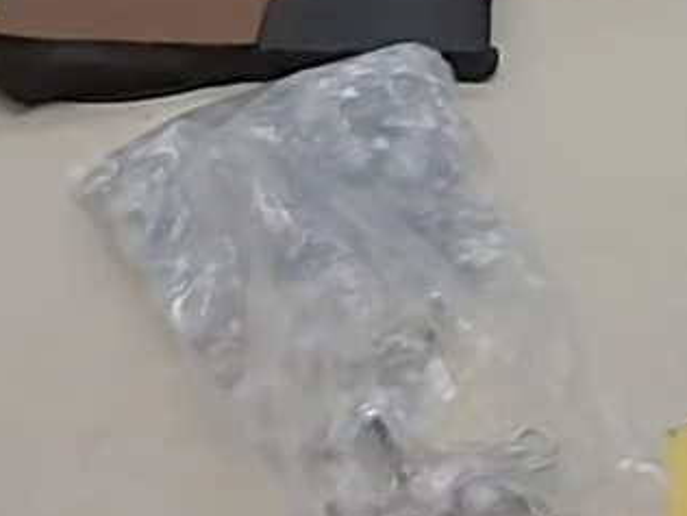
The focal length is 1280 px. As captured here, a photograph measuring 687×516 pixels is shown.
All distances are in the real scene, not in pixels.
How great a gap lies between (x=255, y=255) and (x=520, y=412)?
5.02 inches

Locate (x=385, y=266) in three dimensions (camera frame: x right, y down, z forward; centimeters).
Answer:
(1.8, 0.4, 53.8)

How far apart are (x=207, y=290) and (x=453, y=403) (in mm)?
111

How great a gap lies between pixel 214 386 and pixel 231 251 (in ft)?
0.196

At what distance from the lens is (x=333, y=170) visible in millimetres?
552

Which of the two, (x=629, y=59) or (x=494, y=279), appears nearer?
(x=494, y=279)

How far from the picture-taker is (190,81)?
2.155 feet

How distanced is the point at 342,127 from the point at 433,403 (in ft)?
0.440

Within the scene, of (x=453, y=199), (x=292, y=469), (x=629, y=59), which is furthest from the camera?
(x=629, y=59)

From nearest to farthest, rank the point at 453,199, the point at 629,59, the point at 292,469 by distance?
the point at 292,469 < the point at 453,199 < the point at 629,59

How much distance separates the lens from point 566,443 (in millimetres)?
503

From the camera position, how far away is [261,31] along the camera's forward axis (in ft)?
2.164

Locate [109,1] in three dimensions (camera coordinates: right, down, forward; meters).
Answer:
(-0.126, -0.138, 0.687)

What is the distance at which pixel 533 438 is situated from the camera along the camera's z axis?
48.8 centimetres

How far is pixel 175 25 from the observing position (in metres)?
0.671

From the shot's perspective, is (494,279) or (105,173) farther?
(105,173)

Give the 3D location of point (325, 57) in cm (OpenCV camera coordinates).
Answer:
(-0.9, -10.2, 64.9)

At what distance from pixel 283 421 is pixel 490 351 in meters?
0.089

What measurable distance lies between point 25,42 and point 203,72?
0.098 meters

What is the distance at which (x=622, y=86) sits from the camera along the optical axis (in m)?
0.643

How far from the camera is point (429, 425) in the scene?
497mm

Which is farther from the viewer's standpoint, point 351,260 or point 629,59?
point 629,59

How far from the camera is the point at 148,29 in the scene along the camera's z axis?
2.195ft
